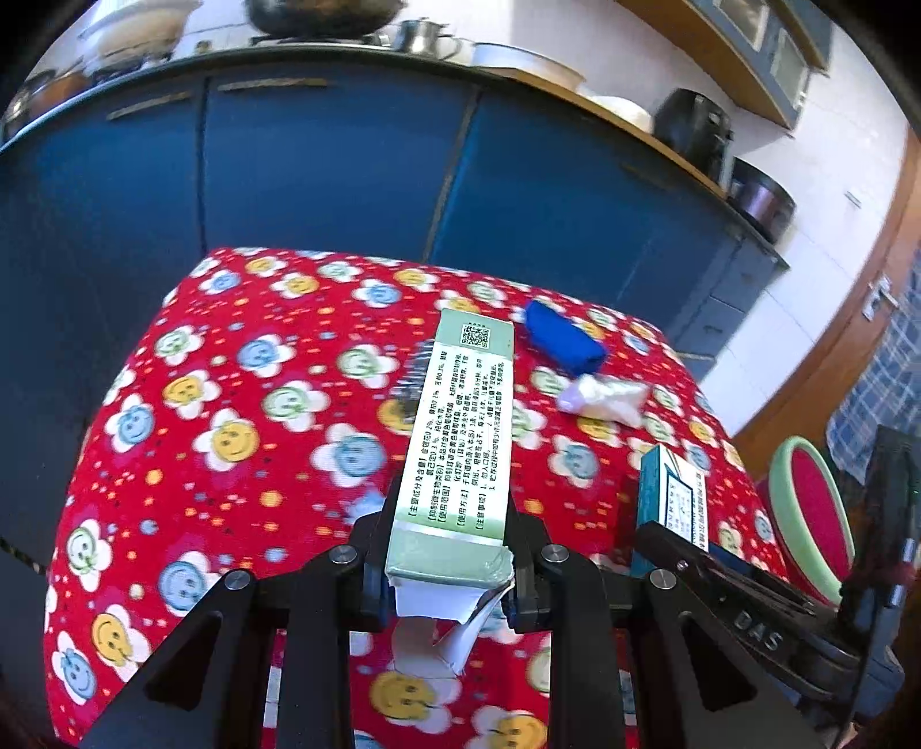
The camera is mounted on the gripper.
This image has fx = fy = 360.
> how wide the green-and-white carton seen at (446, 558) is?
2.5 cm
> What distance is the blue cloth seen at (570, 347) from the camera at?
27.4 cm
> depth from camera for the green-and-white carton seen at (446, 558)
7.0 cm
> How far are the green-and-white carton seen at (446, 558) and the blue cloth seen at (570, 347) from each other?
23.7 cm
